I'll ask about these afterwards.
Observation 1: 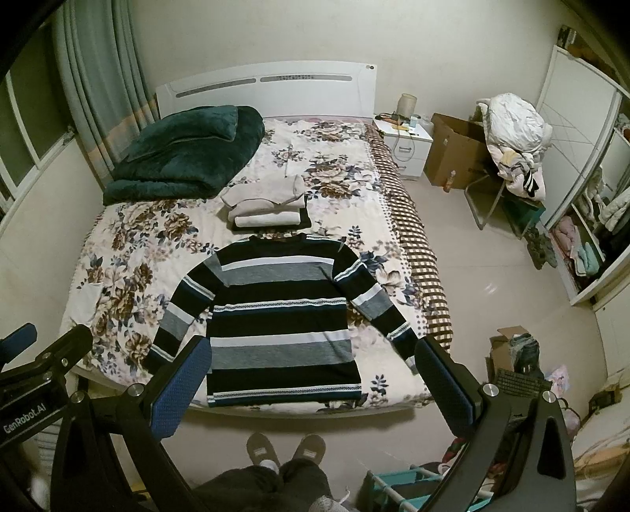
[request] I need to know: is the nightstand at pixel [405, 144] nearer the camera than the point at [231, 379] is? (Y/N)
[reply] N
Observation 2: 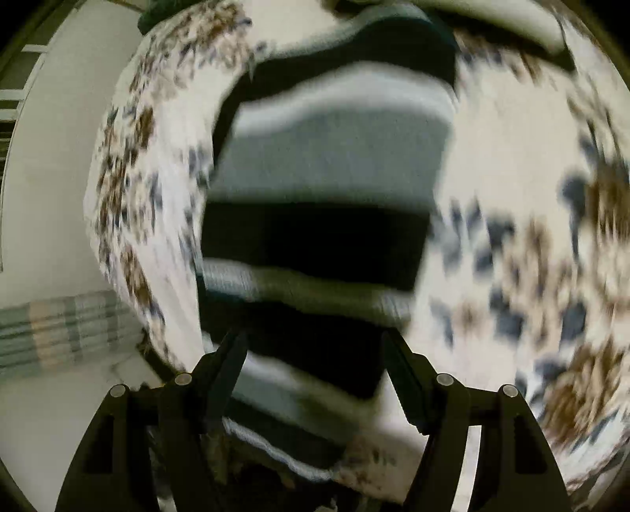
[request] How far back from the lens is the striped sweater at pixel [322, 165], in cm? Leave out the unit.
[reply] 18.0
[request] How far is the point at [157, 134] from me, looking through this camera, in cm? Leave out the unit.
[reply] 29.9
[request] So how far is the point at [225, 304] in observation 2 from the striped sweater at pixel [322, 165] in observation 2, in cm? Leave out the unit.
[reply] 17.1
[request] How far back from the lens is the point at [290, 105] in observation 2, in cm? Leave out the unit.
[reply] 19.0
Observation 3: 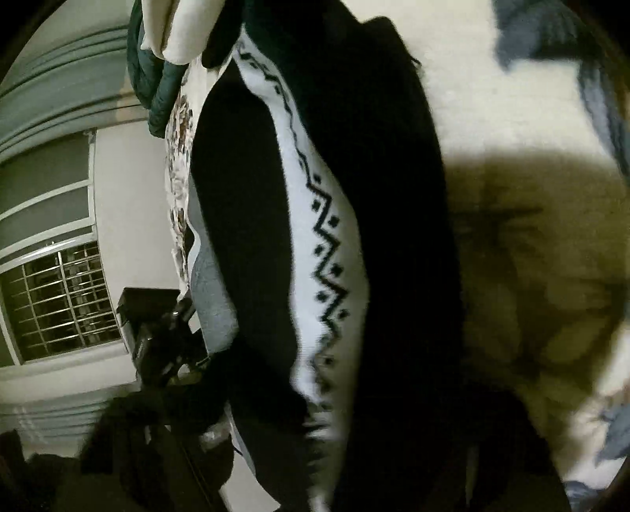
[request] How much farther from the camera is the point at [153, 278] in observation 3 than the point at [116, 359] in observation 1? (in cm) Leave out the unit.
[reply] 47.5
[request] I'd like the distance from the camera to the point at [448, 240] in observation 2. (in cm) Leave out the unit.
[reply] 14.4
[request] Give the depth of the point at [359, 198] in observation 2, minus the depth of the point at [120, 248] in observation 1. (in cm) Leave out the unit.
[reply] -71.4
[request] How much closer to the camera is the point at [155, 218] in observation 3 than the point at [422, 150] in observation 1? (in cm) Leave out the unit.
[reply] 51.0
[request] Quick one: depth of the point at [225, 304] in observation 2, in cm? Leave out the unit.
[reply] 24.5
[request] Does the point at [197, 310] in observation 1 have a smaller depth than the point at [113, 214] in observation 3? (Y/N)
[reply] Y
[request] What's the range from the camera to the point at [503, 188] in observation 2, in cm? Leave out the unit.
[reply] 12.1
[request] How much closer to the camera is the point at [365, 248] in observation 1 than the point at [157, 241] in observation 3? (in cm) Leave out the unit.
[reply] 24.1
